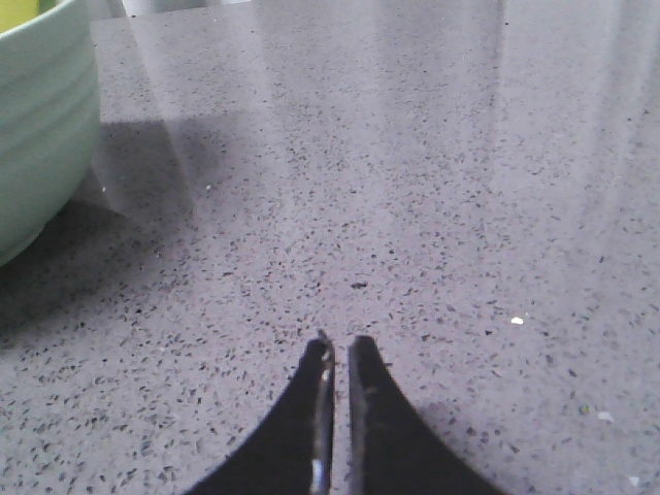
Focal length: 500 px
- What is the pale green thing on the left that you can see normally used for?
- It is normally used for holding or serving food.
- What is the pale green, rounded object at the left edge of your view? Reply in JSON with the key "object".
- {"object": "bowl"}
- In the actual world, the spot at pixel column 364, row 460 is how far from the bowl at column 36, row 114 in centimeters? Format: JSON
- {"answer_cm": 17.0}
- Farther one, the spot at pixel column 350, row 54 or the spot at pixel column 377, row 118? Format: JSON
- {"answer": "spot at pixel column 350, row 54"}
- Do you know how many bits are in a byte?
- Eight bits.
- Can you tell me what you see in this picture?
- A pale green bowl with something yellow in it sits at the left on a grey speckled surface, with my dark gripper fingers showing at the bottom.
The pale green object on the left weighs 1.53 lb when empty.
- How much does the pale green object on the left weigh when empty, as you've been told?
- 1.53 lb
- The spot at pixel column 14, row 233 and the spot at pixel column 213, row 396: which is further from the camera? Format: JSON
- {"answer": "spot at pixel column 14, row 233"}
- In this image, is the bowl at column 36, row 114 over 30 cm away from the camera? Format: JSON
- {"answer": false}
